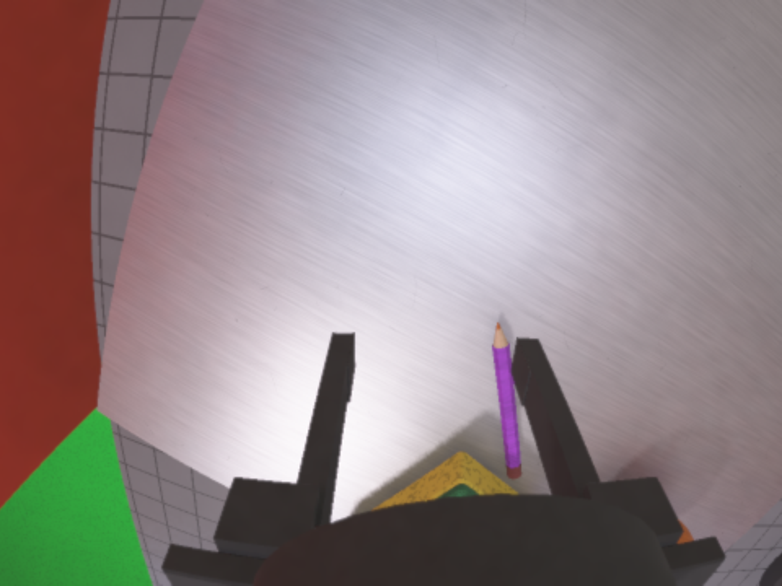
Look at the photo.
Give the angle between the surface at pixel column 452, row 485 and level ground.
88 deg.

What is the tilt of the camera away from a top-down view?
23 deg.

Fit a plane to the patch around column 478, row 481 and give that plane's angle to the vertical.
1 deg.

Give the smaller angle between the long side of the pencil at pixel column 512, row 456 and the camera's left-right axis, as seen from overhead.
78 deg.

